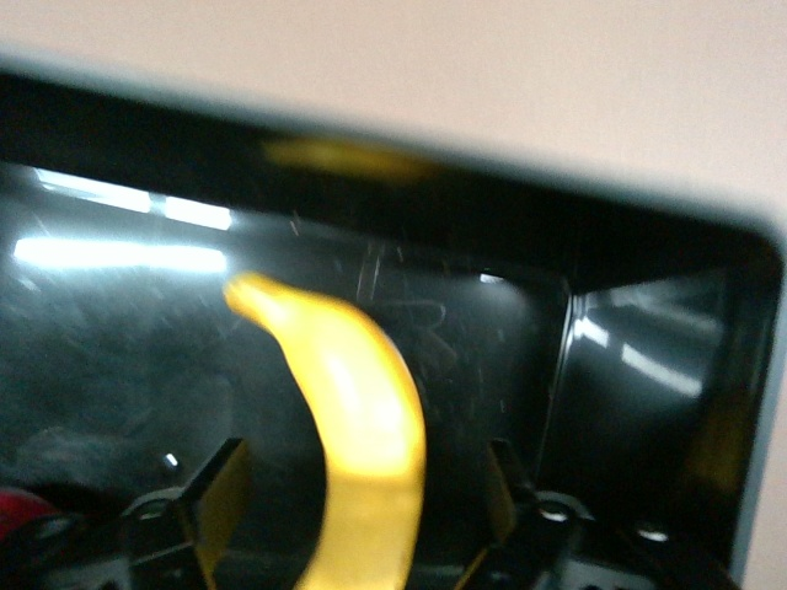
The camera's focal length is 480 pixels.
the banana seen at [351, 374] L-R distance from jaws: 0.5 centimetres left
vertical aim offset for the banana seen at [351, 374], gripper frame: 3.9 centimetres up
